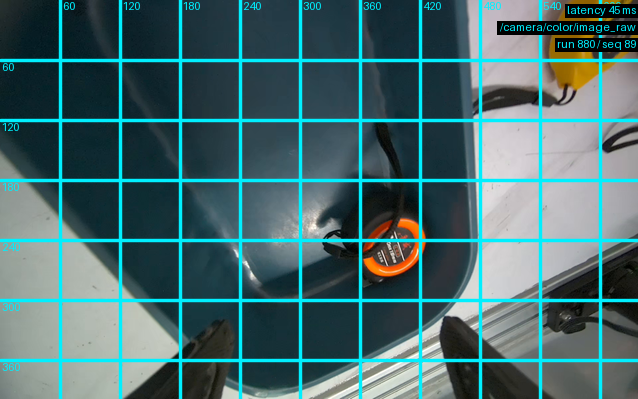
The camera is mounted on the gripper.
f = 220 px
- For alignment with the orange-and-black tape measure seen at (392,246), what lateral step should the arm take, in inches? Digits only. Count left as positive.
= -1.8
